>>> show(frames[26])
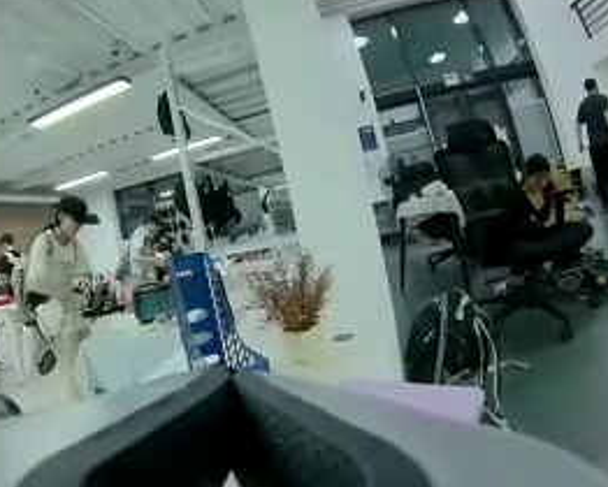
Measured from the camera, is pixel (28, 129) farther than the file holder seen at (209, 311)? yes
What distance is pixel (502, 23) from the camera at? 5.90 m
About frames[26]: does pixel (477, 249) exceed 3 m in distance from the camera no
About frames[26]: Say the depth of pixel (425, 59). 6.21 m
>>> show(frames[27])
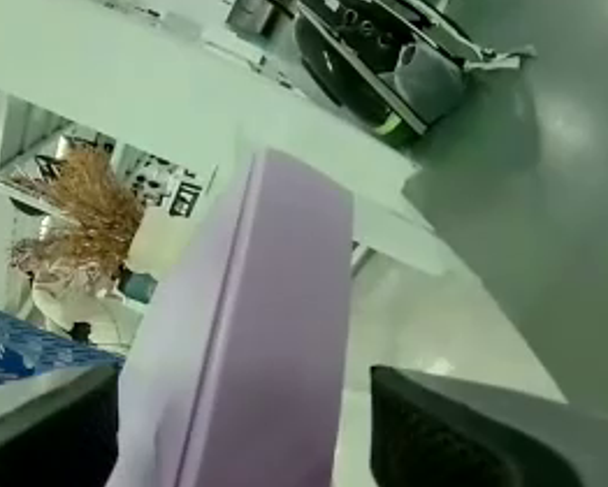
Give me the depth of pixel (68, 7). 0.51 m
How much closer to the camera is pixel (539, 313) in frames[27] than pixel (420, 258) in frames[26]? 3.71 m
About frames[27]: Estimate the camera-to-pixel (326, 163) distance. 0.81 m
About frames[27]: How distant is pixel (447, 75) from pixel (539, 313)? 0.52 m
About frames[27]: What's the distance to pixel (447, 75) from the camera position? 0.71 m
